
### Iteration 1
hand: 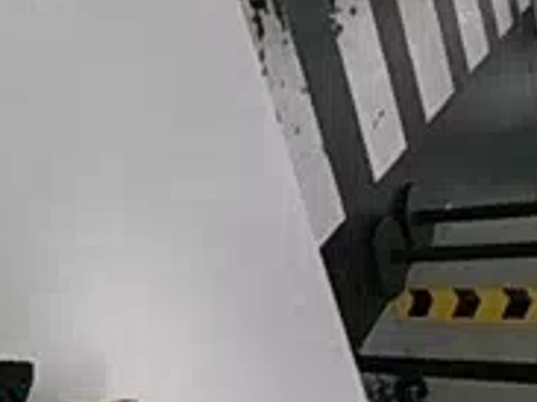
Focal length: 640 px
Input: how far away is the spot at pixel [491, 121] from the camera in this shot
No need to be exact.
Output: around 4.3 meters
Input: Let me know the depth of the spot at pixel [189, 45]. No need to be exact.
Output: around 0.5 meters
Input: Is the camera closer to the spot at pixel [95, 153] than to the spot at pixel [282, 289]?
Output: yes

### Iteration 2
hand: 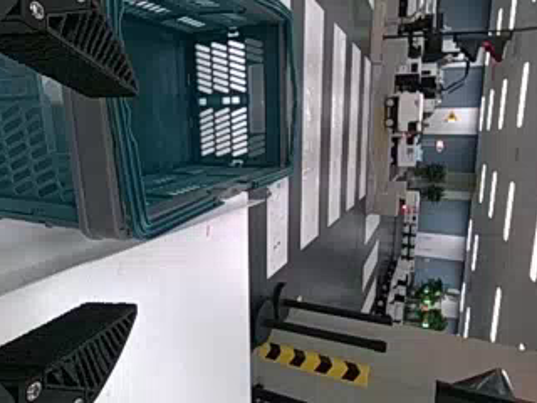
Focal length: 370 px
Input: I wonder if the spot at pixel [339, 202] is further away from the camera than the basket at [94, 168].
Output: yes
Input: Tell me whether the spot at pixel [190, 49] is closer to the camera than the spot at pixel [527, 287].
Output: yes
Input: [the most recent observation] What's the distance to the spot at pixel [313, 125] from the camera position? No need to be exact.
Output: around 3.4 meters
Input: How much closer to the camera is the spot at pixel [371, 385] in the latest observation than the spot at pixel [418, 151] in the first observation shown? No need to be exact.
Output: 0.7 meters
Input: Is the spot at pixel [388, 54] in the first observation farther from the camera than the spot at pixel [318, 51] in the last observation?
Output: no
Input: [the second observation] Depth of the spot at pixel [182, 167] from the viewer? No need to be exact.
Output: around 0.5 meters
